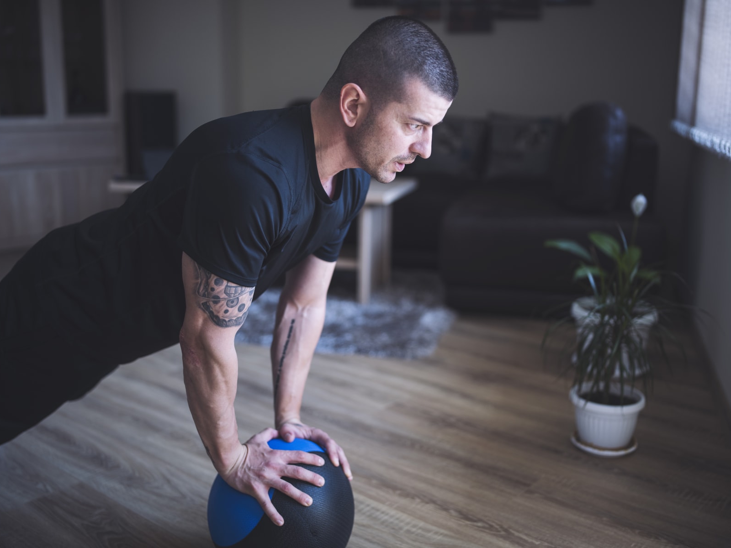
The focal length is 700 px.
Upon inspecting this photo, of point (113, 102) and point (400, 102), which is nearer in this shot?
point (400, 102)

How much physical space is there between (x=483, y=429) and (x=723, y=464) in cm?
71

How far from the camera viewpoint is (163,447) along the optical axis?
2.12 meters

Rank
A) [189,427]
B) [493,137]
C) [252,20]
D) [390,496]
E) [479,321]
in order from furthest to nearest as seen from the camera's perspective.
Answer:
[252,20] > [493,137] > [479,321] > [189,427] > [390,496]

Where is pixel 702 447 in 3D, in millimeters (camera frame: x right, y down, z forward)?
(1042, 536, 2143)

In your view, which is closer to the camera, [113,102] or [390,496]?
[390,496]

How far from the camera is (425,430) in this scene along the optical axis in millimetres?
2255

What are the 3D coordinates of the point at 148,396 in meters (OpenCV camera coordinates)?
(-0.78, 0.44, 2.52)

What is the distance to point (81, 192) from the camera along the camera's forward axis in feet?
16.8

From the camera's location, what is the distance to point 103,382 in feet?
8.61

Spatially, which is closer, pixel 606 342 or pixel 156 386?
pixel 606 342

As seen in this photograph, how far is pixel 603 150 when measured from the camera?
10.7ft

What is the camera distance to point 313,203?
1397 mm

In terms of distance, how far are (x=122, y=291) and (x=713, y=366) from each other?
214 centimetres

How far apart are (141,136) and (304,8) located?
1595 millimetres

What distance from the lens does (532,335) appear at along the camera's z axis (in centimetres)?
320

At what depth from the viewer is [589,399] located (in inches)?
83.0

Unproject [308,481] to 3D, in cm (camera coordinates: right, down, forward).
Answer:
(-12, 43, 145)

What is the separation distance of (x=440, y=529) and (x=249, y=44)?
4.82m

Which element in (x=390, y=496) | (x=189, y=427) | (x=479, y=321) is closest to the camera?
(x=390, y=496)

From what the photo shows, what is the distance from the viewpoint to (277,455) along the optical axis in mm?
1467

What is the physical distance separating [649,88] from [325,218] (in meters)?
3.87

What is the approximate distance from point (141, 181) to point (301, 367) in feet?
7.95
